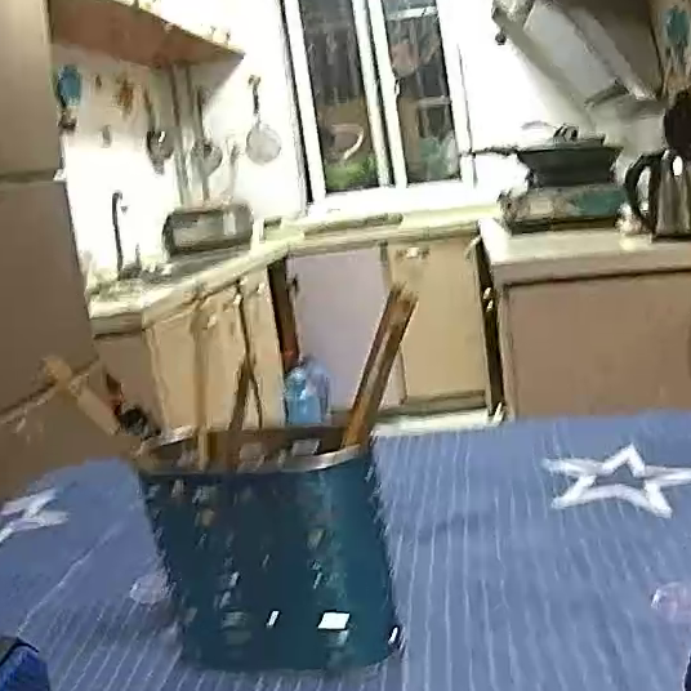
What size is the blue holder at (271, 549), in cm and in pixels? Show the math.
Actual size ≈ 15.2 cm
Opposite edges: (251, 430), (287, 669)
Size in pixels = √((287 − 251)² + (669 − 430)²) = 242 px
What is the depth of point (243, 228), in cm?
323.4
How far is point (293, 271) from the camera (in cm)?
317.7
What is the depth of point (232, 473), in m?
0.43
